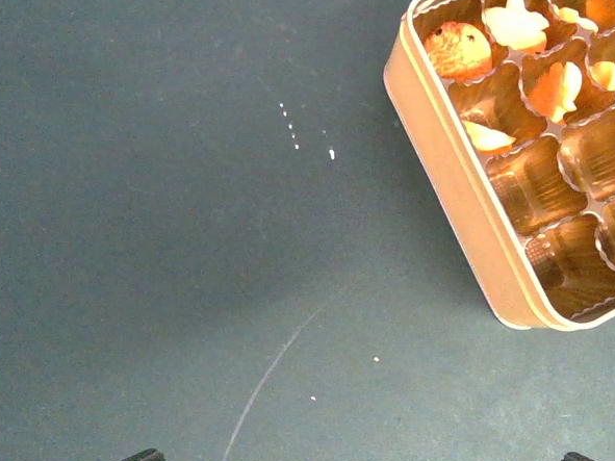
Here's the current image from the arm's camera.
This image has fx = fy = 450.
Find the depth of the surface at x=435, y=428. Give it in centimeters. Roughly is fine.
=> approximately 23cm
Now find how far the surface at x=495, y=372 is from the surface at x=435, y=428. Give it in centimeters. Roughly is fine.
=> approximately 4cm
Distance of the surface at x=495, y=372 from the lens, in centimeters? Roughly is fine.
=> approximately 24cm
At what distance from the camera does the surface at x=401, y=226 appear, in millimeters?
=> approximately 252mm
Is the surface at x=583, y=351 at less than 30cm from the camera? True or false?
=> true
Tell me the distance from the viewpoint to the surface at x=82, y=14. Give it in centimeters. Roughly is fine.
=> approximately 27cm
